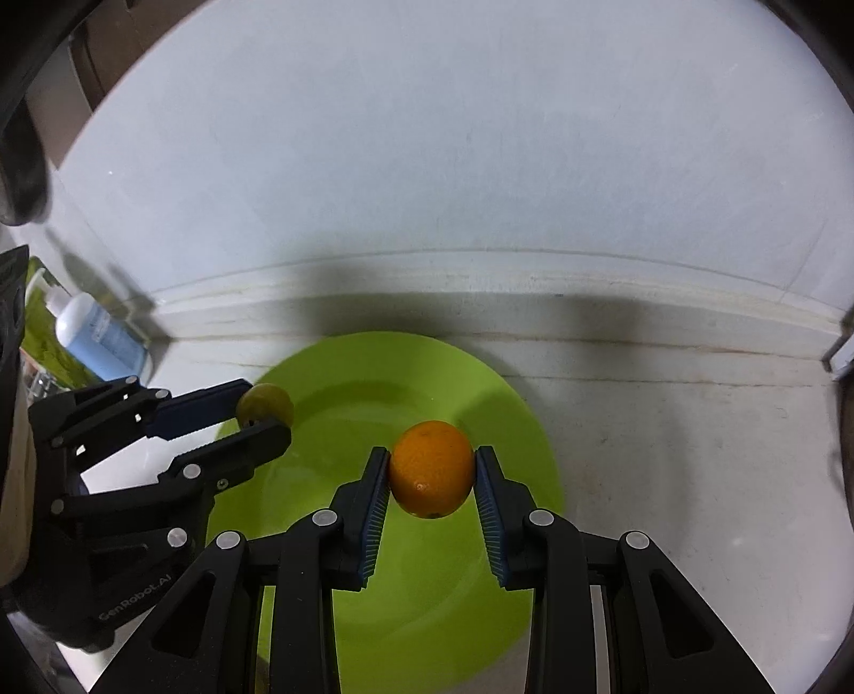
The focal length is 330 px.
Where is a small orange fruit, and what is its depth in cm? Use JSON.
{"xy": [431, 471], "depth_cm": 10.3}
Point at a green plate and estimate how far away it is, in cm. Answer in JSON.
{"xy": [431, 617], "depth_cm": 13.0}
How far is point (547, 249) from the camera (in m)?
0.171
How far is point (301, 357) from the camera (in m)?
0.213
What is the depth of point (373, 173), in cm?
14.5
